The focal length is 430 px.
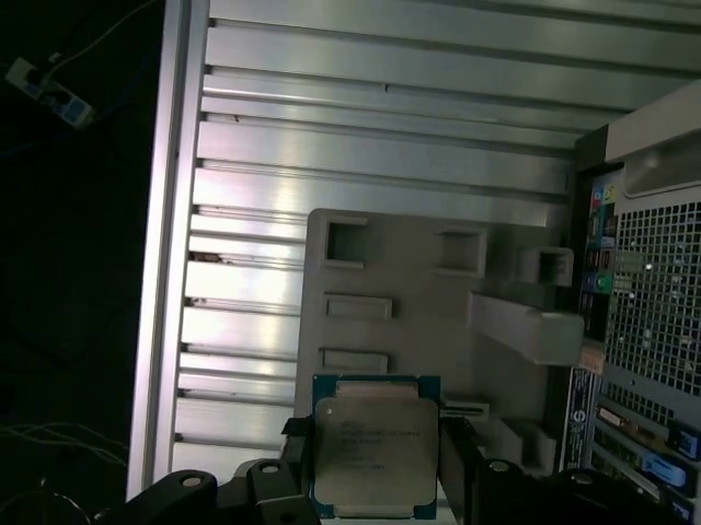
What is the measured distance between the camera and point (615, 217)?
32.5 centimetres

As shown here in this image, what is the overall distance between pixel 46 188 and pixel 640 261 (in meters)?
1.354

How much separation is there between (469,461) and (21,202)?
4.613ft

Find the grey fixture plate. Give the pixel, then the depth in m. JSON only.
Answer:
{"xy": [416, 284], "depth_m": 0.368}

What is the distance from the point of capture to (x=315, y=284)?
365mm

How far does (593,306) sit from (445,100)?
21.0cm

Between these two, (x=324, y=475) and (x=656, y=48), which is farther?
(x=656, y=48)

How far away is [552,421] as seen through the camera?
1.210ft

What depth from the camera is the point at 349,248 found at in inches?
14.40

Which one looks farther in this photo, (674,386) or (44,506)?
(44,506)

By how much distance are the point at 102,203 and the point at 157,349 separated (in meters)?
0.976

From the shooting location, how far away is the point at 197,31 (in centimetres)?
36.2

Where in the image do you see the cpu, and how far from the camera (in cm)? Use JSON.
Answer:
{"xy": [377, 443], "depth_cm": 14.3}

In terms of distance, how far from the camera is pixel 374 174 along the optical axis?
1.217ft

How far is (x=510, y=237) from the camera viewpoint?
370 mm

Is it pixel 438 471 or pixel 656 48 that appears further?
pixel 656 48

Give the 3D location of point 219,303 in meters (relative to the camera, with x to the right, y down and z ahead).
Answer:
(-0.113, 0.031, 0.373)

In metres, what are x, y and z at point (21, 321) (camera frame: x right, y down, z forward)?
(-0.902, 0.146, 1.174)

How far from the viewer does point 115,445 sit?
119.2 cm
